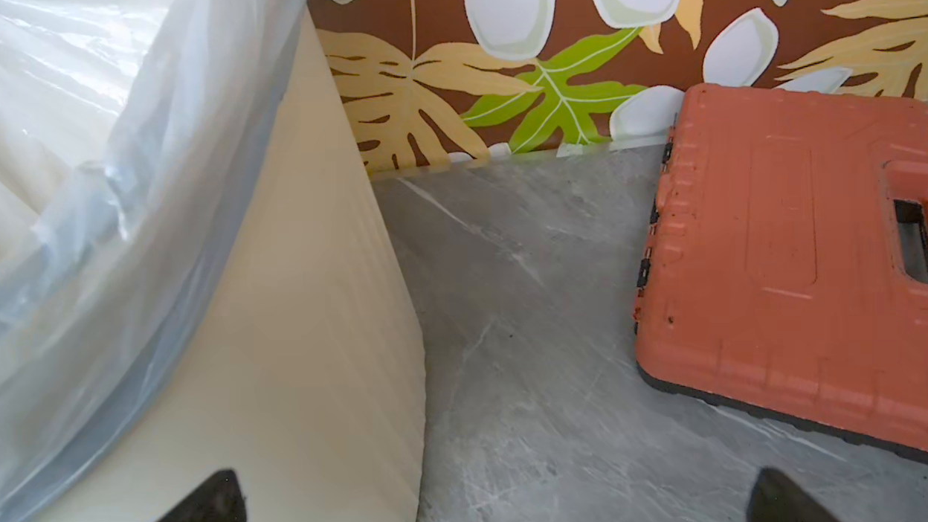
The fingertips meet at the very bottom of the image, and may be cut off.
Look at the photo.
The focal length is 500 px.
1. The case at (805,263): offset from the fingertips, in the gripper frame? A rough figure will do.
21 cm right / 9 cm down / 22 cm forward
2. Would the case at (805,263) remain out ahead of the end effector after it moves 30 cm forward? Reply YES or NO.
NO
